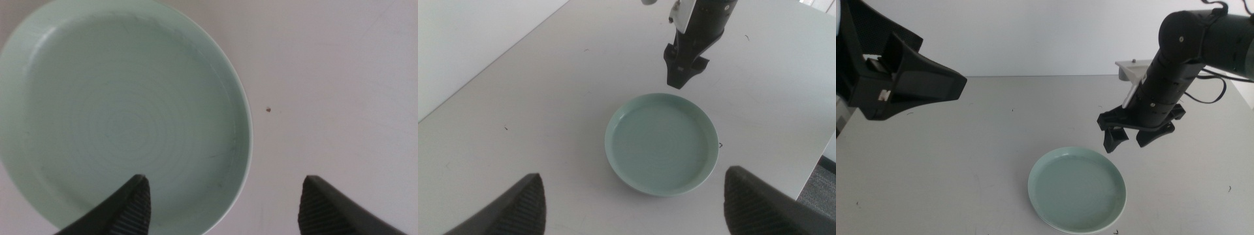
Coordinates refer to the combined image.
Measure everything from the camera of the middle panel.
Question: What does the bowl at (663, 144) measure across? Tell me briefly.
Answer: My estimate is 18.6 centimetres.

